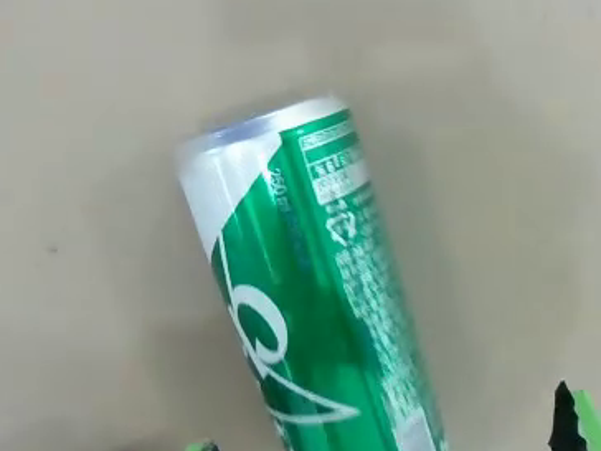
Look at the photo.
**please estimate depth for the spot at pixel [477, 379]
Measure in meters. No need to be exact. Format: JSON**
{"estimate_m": 0.21}

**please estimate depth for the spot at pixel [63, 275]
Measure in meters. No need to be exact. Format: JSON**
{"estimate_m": 0.20}

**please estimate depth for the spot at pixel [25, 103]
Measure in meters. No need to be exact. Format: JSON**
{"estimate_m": 0.19}

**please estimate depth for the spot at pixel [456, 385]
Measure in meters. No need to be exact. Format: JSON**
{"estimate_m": 0.21}

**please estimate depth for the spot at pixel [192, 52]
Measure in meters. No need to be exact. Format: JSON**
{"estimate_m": 0.19}

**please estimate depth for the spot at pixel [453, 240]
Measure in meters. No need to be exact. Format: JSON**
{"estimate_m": 0.20}

